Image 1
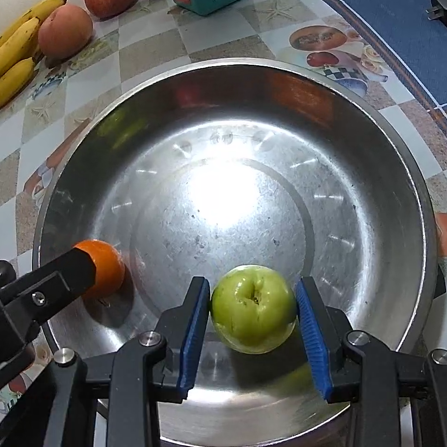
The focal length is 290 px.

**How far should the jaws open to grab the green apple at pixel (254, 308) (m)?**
0.03

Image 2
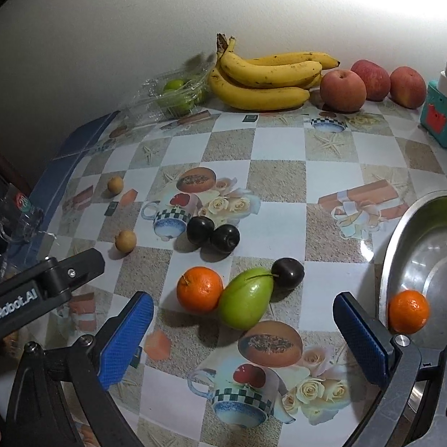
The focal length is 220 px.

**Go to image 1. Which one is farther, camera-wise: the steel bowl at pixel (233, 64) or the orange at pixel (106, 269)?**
steel bowl

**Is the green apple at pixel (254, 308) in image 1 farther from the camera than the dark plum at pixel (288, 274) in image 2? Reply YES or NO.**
NO

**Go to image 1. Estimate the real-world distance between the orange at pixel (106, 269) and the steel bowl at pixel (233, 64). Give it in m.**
0.15

